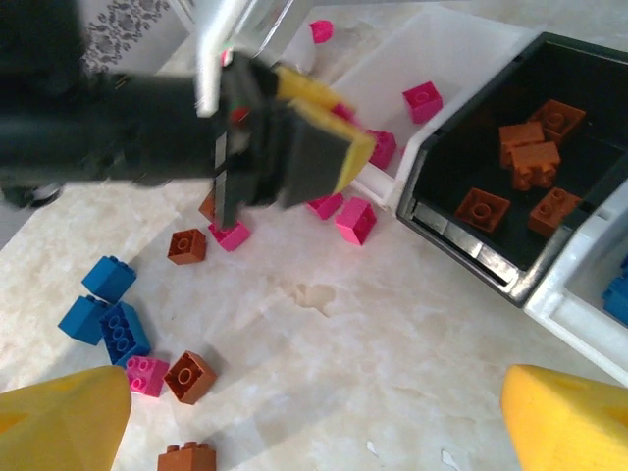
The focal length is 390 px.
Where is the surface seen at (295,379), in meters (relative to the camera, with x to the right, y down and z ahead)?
(-0.015, 0.115, 0.317)

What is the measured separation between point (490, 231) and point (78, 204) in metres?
0.558

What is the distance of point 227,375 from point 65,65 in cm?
26.8

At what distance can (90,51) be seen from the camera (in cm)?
66.7

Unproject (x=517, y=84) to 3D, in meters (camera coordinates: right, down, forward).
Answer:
(0.162, -0.123, 0.304)

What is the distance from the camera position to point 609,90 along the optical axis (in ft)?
0.940

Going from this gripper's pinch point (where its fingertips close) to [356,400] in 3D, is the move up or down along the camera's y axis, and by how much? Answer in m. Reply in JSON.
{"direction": "down", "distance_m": 0.087}

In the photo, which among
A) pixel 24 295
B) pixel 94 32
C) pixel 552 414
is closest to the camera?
pixel 552 414

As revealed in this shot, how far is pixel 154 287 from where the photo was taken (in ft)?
1.403

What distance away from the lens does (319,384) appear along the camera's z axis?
0.309 metres

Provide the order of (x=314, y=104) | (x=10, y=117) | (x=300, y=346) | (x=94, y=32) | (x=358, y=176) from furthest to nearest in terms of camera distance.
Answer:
(x=94, y=32) > (x=358, y=176) > (x=300, y=346) > (x=314, y=104) > (x=10, y=117)

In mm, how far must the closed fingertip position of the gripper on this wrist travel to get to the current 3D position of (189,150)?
143

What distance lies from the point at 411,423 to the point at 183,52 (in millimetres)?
708

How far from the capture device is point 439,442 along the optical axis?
10.21 inches

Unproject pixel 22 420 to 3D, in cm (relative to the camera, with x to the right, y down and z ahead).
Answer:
(-5.1, 3.2, 6.7)

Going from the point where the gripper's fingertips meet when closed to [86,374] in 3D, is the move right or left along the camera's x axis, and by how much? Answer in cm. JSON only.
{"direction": "left", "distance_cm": 5.1}

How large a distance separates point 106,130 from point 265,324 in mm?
225

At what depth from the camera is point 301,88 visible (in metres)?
0.226

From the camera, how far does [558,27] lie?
0.405m

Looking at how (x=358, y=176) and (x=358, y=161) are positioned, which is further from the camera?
(x=358, y=176)

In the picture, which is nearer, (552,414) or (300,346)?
(552,414)

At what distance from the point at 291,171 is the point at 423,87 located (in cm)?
25.6

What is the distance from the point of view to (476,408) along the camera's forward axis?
0.262 meters

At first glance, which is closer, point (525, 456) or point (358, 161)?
point (525, 456)

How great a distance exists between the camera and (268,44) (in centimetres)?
18.4

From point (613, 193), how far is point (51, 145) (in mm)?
295

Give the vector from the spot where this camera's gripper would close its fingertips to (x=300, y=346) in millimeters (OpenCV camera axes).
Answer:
(-12, 56, 237)
